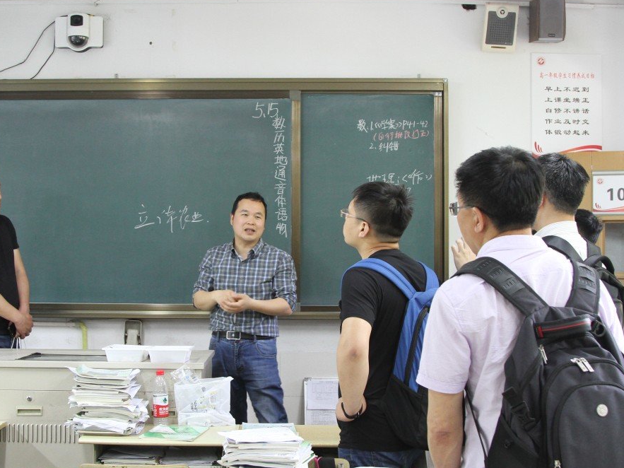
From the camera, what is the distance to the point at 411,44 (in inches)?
166

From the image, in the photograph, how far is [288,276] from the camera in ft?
11.7

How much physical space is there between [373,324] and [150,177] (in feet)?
7.88

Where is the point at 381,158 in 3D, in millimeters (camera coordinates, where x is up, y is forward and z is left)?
(478, 4180, -430)

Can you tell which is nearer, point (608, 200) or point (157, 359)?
point (157, 359)

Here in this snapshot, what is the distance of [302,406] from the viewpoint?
4.17 meters

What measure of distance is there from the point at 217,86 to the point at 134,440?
232cm

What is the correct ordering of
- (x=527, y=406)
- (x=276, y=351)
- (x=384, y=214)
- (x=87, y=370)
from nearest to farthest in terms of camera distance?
(x=527, y=406) < (x=384, y=214) < (x=87, y=370) < (x=276, y=351)

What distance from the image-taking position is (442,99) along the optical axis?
13.7ft

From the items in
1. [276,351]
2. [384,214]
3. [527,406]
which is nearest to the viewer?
[527,406]

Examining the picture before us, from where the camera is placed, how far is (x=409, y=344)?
84.3 inches

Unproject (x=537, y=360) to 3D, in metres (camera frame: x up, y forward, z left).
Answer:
(-0.25, 1.33, -0.44)

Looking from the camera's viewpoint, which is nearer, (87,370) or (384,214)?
(384,214)

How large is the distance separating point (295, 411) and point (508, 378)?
9.76 ft

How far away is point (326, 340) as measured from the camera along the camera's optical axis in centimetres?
418

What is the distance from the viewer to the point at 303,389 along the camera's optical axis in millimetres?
4141

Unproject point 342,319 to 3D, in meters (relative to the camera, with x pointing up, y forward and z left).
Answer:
(-0.28, 2.15, -0.10)

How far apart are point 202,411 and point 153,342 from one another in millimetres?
1470

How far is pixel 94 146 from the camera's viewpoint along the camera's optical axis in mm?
4096

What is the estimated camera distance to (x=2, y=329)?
3.50 metres

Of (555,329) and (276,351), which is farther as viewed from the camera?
(276,351)

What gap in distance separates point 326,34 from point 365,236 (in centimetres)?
229

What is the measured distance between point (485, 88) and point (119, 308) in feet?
8.86
